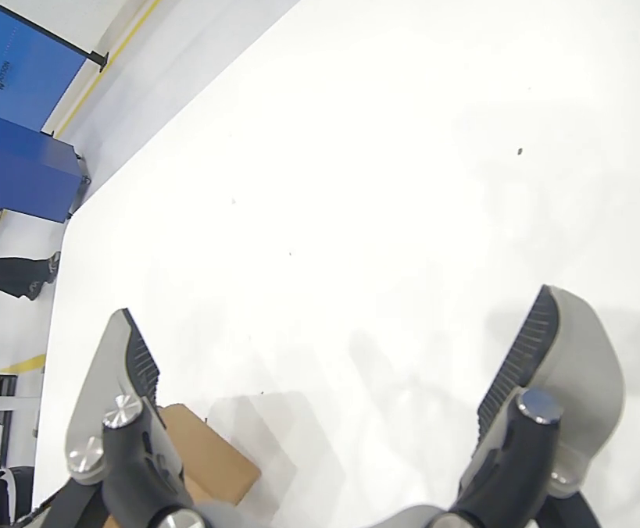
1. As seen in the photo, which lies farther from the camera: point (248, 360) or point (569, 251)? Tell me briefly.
Comparing point (569, 251) and point (248, 360), the more distant object is point (248, 360).
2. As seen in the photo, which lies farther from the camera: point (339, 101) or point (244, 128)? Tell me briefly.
Comparing point (244, 128) and point (339, 101), the more distant object is point (244, 128).
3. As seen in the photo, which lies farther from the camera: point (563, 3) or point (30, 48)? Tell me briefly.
Comparing point (30, 48) and point (563, 3), the more distant object is point (30, 48).
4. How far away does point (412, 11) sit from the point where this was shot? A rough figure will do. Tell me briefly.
Point (412, 11) lies at roughly 29 centimeters from the camera.
